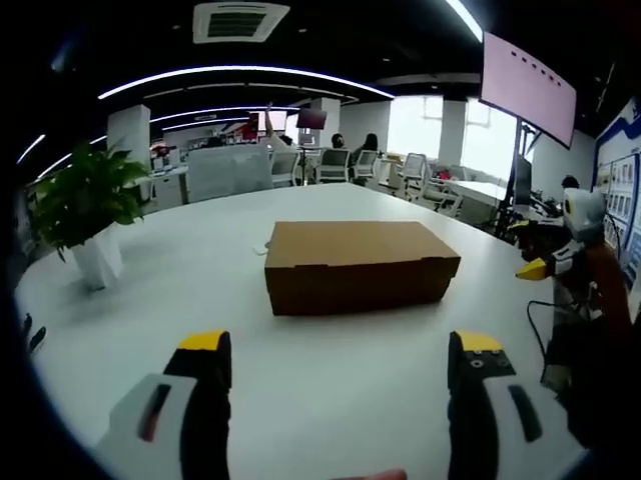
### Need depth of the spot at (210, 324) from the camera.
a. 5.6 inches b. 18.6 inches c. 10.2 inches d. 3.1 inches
c.

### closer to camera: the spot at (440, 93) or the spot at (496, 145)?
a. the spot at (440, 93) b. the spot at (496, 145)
b.

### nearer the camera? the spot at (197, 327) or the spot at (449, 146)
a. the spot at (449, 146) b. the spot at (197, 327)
b.

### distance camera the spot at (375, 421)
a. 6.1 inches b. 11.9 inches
a.

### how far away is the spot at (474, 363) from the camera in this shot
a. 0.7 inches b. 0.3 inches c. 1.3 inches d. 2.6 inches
d.

